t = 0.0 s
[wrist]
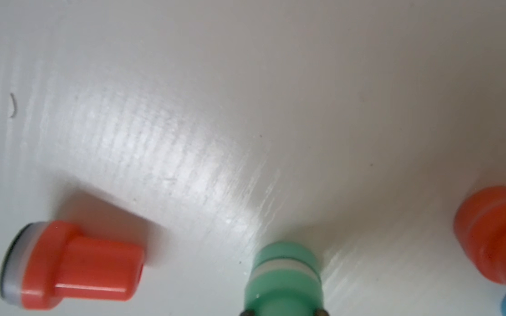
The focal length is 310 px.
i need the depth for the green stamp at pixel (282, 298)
About 9 centimetres.
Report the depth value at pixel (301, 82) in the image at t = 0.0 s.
About 9 centimetres.
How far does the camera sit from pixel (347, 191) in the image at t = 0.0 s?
About 10 centimetres.
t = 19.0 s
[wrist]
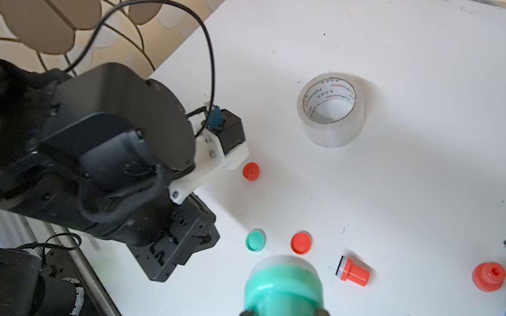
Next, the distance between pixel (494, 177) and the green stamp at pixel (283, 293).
About 39 centimetres.
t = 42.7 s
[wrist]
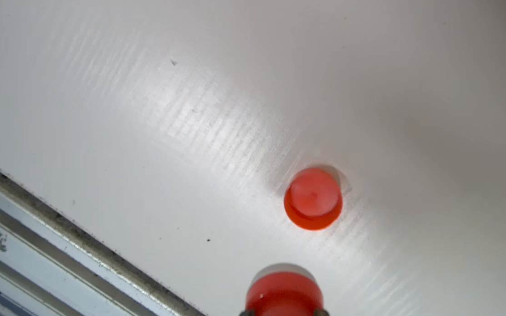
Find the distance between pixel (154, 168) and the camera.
About 15 centimetres.
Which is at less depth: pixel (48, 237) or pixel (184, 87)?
Pixel (184, 87).
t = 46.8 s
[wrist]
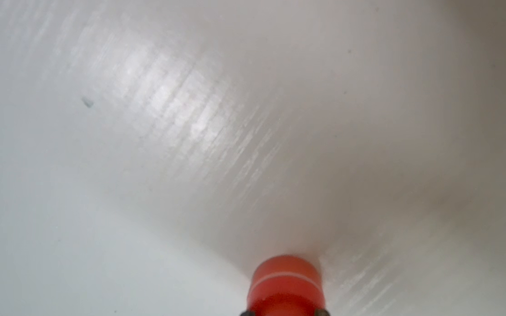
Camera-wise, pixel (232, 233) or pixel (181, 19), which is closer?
Pixel (181, 19).
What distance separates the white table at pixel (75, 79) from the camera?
About 9 centimetres.
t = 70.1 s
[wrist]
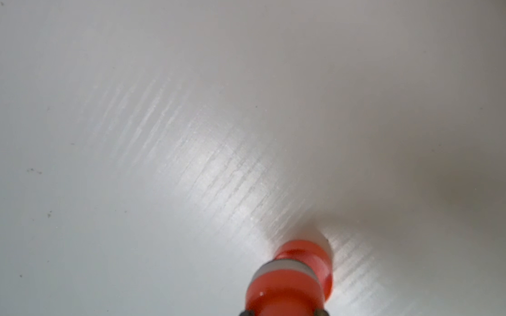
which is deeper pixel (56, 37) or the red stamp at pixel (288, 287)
Pixel (56, 37).
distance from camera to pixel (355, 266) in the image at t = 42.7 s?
About 15 centimetres.
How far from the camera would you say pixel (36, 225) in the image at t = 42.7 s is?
About 18 centimetres.
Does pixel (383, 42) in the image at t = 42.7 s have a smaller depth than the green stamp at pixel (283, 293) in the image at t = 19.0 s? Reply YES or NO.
NO.
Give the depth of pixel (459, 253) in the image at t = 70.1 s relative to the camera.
About 11 centimetres.
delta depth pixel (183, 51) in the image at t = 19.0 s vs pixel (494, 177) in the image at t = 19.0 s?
About 34 centimetres.
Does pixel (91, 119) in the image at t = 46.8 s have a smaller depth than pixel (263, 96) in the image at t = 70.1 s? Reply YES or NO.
YES.
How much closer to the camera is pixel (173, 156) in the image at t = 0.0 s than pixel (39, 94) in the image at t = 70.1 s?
3 centimetres.
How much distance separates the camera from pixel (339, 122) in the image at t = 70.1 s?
About 11 centimetres.
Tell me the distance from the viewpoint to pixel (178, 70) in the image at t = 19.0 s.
About 67 centimetres.
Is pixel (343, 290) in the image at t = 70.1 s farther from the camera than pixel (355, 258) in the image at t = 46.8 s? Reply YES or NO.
YES.
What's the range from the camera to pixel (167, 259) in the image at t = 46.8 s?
About 11 centimetres.
